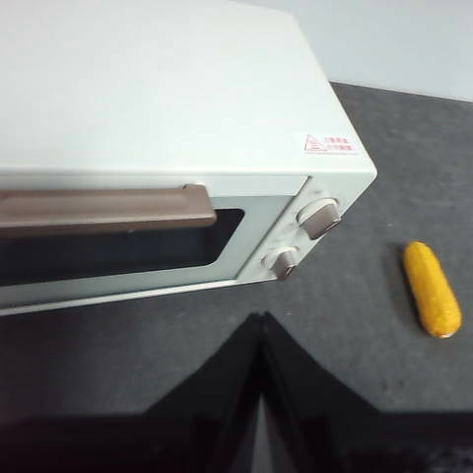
Once the photo is flipped left to right, which side of the frame holds the oven at (x=133, y=147), left or right?
(A) left
(B) right

B

As the camera sees it, on which side, left or right, is the oven at (x=133, y=147) free to be touched without a sideways swipe also catching the lumpy yellow fruit at (x=432, y=290)?
(A) left
(B) right

A

Cutting away the image from the bottom up, is the oven at (x=133, y=147) gone before the lumpy yellow fruit at (x=432, y=290)?
(A) no
(B) yes

A

